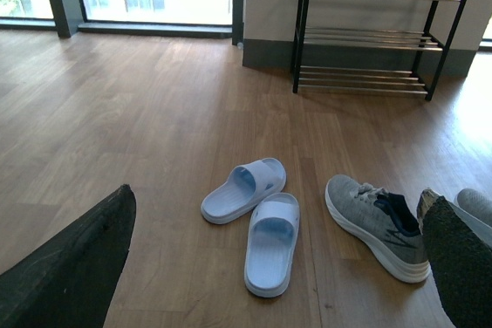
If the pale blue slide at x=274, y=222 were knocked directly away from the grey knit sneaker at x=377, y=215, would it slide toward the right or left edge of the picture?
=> left
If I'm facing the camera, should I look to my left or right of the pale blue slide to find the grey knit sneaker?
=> left
